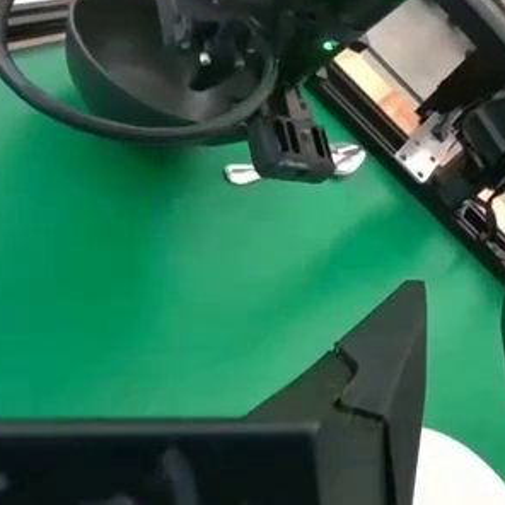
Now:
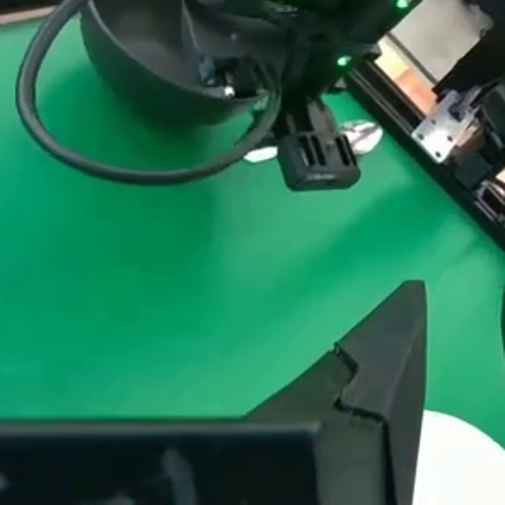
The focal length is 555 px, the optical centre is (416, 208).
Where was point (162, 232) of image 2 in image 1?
[149, 254]
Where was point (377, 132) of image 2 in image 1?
[361, 154]
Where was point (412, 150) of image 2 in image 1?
[395, 171]
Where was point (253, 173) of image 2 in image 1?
[237, 194]
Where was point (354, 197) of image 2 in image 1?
[338, 217]
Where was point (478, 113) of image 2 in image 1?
[459, 134]
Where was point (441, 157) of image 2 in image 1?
[423, 177]
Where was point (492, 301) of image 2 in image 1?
[475, 317]
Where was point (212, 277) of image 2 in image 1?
[198, 297]
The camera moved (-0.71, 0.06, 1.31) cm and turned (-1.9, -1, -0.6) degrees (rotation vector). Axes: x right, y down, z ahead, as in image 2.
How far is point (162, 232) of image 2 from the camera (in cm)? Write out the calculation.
In image 1: (149, 254)
Lens distortion: small
Without the rotation = (149, 254) rotated by (1.9, 1, 0.6) degrees = (161, 232)
Parallax in x = 161 - 162 = -1 px, too small to triangulate
Depth ≈ 40.0 cm
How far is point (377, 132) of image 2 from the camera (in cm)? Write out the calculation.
In image 1: (361, 154)
Lens distortion: small
Without the rotation = (361, 154) rotated by (1.9, 1, 0.6) degrees = (371, 135)
Parallax in x = 371 - 377 = -6 px, too small to triangulate
Depth ≈ 62.4 cm
